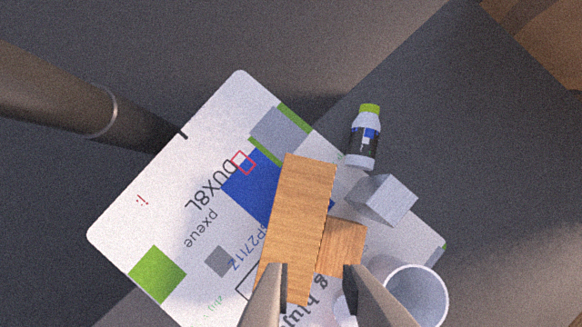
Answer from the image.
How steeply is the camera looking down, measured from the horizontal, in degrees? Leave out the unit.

85

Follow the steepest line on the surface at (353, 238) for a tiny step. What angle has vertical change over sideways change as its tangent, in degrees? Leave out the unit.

0

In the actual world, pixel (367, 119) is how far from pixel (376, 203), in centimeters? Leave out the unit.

14

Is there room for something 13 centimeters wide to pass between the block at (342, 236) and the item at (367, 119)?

No

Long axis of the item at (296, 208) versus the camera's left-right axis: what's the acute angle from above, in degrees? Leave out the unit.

77

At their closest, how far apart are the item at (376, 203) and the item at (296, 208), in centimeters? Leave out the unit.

4

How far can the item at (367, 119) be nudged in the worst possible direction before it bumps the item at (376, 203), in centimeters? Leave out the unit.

1

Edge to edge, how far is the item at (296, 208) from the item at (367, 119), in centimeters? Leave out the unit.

3

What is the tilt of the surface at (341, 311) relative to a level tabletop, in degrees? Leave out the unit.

0

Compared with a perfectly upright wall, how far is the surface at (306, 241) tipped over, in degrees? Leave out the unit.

90

